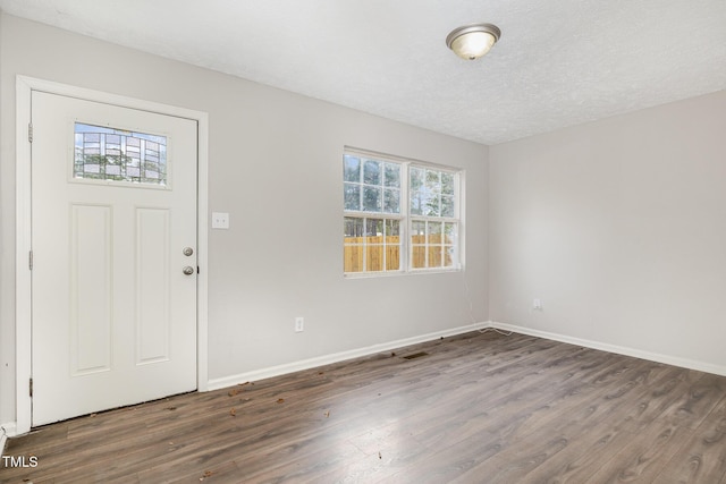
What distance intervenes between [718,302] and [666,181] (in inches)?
45.8

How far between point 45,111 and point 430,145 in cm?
347

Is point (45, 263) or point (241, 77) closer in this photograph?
point (45, 263)

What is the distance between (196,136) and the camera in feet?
9.14

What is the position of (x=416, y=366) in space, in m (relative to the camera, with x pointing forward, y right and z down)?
(3.38, 0.50, 1.15)

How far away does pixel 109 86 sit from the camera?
2.46 m

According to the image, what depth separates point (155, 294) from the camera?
2617 mm

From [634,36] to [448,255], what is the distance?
2865mm

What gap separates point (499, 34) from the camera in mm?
2334

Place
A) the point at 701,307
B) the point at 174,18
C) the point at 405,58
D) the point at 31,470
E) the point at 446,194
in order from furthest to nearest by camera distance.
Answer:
the point at 446,194 > the point at 701,307 > the point at 405,58 > the point at 174,18 > the point at 31,470

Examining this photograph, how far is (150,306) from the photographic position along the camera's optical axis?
2.60 meters

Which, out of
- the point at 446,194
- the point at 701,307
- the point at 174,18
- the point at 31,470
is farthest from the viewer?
the point at 446,194

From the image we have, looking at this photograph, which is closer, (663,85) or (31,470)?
(31,470)

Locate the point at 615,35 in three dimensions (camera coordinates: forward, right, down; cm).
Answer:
(235, 162, -133)

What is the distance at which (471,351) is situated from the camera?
384cm

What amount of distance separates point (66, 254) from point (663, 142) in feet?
16.5

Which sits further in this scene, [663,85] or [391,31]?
[663,85]

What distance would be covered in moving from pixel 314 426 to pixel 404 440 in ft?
1.84

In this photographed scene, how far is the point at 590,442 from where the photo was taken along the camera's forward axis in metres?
2.10

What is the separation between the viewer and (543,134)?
441 cm

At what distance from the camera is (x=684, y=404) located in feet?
8.56

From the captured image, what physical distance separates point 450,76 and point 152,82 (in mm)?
2251

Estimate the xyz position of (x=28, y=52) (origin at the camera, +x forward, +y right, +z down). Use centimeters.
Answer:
(222, -203, -115)
